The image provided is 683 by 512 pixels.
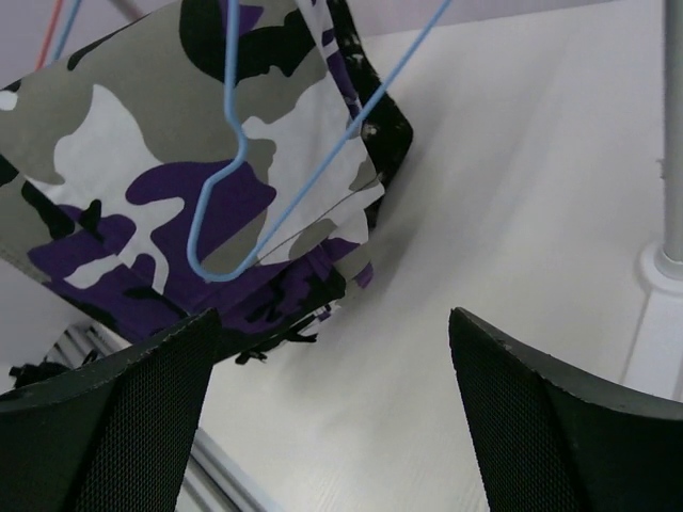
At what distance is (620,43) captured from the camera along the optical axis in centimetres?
47.8

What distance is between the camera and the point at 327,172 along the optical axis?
30.3 centimetres

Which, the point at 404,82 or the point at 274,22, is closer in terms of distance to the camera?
the point at 274,22

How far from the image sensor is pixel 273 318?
0.364 m

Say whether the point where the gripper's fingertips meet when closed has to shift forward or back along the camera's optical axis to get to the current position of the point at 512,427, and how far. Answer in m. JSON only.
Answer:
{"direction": "back", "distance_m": 0.053}

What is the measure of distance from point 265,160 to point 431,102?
15.56 inches

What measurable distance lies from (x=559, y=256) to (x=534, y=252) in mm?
24

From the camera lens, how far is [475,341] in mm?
122

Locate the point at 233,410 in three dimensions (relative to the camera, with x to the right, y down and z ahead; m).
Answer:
(-0.132, 0.183, 0.507)

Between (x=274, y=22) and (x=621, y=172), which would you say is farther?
(x=621, y=172)

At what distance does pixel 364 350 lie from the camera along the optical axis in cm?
45.4

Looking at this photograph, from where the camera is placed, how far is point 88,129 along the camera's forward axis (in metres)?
0.239

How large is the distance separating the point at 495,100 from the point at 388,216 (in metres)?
0.203

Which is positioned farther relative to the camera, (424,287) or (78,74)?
(424,287)

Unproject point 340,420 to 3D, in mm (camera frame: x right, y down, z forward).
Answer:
(-1, 165, 427)

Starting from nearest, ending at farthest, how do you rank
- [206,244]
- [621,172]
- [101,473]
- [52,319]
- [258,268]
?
[101,473] → [206,244] → [258,268] → [621,172] → [52,319]

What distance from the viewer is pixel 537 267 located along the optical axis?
1.311ft

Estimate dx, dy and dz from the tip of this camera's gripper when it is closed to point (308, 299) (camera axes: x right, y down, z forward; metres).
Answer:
(-0.025, 0.014, 0.217)

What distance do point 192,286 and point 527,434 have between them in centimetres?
26.6

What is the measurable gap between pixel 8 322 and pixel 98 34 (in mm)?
546

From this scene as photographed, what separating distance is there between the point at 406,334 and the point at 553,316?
0.463ft

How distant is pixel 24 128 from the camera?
9.13 inches

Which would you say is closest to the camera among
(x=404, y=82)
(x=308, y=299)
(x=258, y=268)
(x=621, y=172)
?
(x=258, y=268)

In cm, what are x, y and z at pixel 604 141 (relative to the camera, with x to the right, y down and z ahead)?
(27.2, -12.3, 42.8)

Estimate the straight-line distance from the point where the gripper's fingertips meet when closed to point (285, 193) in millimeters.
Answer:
167

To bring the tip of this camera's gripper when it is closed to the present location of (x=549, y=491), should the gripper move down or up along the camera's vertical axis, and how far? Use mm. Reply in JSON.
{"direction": "down", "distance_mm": 24}

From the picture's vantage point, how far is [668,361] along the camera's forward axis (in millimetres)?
295
